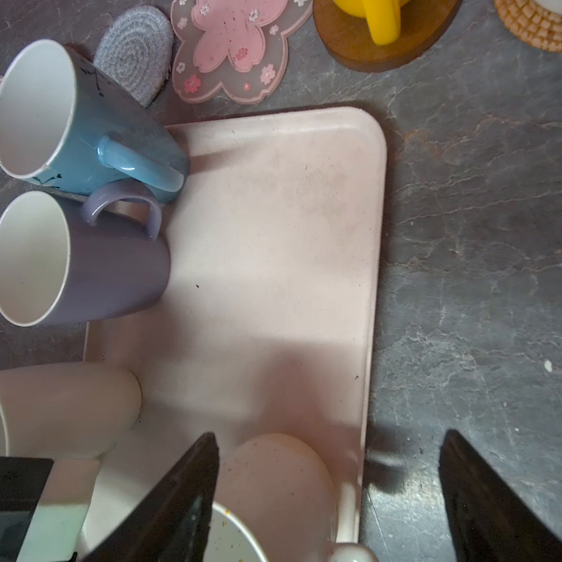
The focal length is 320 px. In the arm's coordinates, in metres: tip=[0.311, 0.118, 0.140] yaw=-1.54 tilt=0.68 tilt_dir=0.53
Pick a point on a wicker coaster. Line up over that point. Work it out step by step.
Wicker coaster: at (547, 30)
Going straight down, the gripper lands at: (394, 378)
Offset right in the picture ≈ 0.098 m
Offset up in the picture ≈ 0.202 m
Picture right, in the arm's axes = (cos(yaw), sin(yaw)) = (cos(-1.54), sin(-1.54)) = (0.031, -1.000)
Picture up, in the arm's axes = (-sin(yaw), cos(yaw)) = (1.000, 0.031)
Move = offset right * picture right + offset up * picture up = 0.098 * (0.031, -1.000) + 0.202 * (1.000, 0.031) = (0.205, -0.092) m
Target = tip + move = (0.311, 0.118) + (0.205, -0.092) = (0.516, 0.026) m
Length of the move = sqrt(0.205^2 + (-0.092)^2) = 0.225 m
Already lined up (within 0.02 m)? 0.225 >= 0.02, so no
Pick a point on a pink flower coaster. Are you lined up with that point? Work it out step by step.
Pink flower coaster: at (232, 33)
Going straight down, the gripper lands at: (394, 378)
Offset right in the picture ≈ -0.134 m
Offset up in the picture ≈ 0.268 m
Picture right, in the arm's axes = (cos(yaw), sin(yaw)) = (cos(-1.54), sin(-1.54)) = (0.031, -1.000)
Picture up, in the arm's axes = (-sin(yaw), cos(yaw)) = (1.000, 0.031)
Move = offset right * picture right + offset up * picture up = -0.134 * (0.031, -1.000) + 0.268 * (1.000, 0.031) = (0.264, 0.142) m
Target = tip + move = (0.311, 0.118) + (0.264, 0.142) = (0.575, 0.260) m
Length of the move = sqrt(0.264^2 + 0.142^2) = 0.300 m
Lined up (within 0.02 m)? 0.300 >= 0.02, so no
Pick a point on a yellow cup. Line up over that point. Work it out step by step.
Yellow cup: at (385, 28)
Going straight down, the gripper lands at: (394, 378)
Offset right in the picture ≈ 0.008 m (as if seen from straight overhead; perspective puts the point's pixel left of the landing spot)
Offset up in the picture ≈ 0.188 m
Picture right, in the arm's axes = (cos(yaw), sin(yaw)) = (cos(-1.54), sin(-1.54)) = (0.031, -1.000)
Picture up, in the arm's axes = (-sin(yaw), cos(yaw)) = (1.000, 0.031)
Move = offset right * picture right + offset up * picture up = 0.008 * (0.031, -1.000) + 0.188 * (1.000, 0.031) = (0.188, -0.002) m
Target = tip + move = (0.311, 0.118) + (0.188, -0.002) = (0.499, 0.116) m
Length of the move = sqrt(0.188^2 + (-0.002)^2) = 0.188 m
Already lined up (within 0.02 m)? 0.188 >= 0.02, so no
